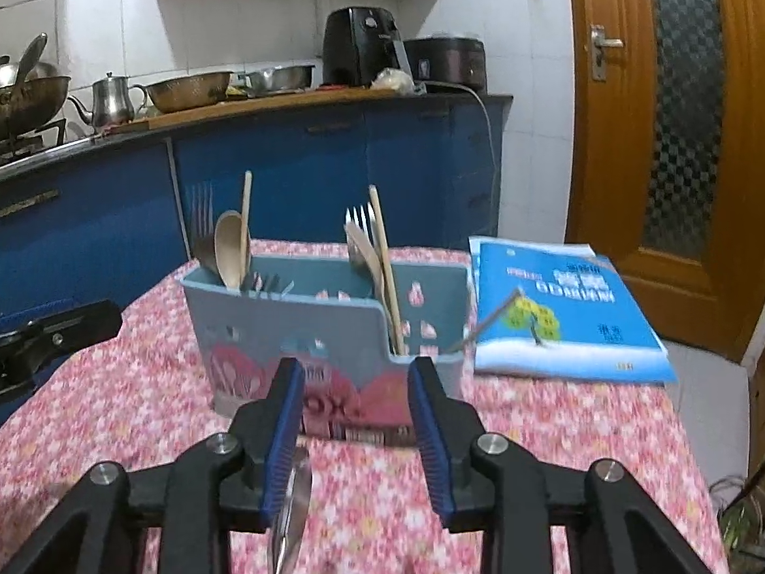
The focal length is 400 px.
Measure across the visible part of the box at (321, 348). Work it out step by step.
Actual size ≈ 12.6 cm
Opposite edges: (317, 436), (327, 258)
Apparent size = sqrt((327 - 317)^2 + (436 - 258)^2) = 178 px
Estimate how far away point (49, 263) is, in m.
0.506
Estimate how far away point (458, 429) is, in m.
0.084
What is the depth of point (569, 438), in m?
0.241
